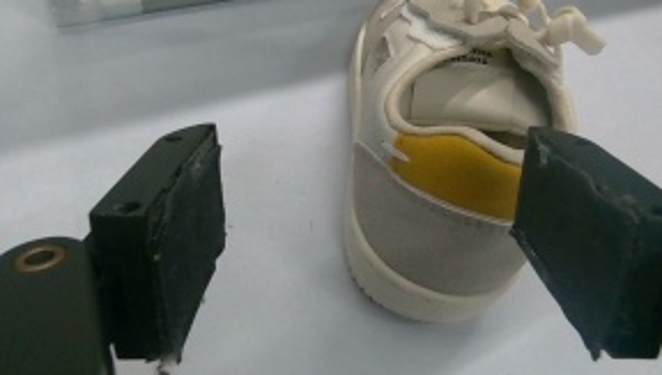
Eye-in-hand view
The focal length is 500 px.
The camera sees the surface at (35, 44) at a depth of 201 millimeters.
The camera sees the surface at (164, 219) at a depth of 76 millimeters.
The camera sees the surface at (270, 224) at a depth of 177 millimeters.
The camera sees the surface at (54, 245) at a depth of 76 millimeters.
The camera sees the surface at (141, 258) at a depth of 74 millimeters.
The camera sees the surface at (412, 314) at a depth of 157 millimeters.
